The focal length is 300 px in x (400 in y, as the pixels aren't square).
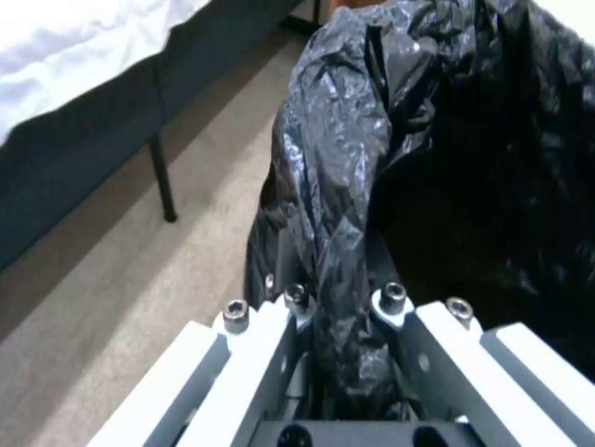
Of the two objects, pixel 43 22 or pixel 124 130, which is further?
pixel 124 130

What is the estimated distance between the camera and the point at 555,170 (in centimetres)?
17.5

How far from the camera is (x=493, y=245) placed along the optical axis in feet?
0.694

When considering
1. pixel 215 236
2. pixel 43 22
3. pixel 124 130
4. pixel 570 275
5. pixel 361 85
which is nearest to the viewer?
pixel 361 85

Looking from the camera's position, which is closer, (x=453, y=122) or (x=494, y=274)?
(x=453, y=122)

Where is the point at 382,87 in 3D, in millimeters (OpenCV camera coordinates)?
(40, -46, 139)

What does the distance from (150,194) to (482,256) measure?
0.711 metres

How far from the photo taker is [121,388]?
486 mm

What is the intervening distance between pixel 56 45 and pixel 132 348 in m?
0.371

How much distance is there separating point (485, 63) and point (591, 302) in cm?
13.2

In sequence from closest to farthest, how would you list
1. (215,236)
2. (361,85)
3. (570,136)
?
(361,85), (570,136), (215,236)

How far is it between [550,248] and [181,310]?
54.8cm

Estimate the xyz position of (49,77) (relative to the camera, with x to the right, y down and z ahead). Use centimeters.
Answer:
(-26.0, -11.3, 31.5)

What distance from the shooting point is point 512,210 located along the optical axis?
198mm

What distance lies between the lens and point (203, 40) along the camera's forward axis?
59.5 centimetres

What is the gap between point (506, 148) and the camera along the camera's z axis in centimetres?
18.4

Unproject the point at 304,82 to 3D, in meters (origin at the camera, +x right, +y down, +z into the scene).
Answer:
(0.003, -0.044, 0.129)

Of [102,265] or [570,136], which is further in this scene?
[102,265]

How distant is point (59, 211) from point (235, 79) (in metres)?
0.769

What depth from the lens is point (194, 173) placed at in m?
0.785

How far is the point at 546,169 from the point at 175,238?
0.641m

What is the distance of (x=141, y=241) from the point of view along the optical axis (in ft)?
2.133

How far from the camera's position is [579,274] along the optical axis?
18.7 cm
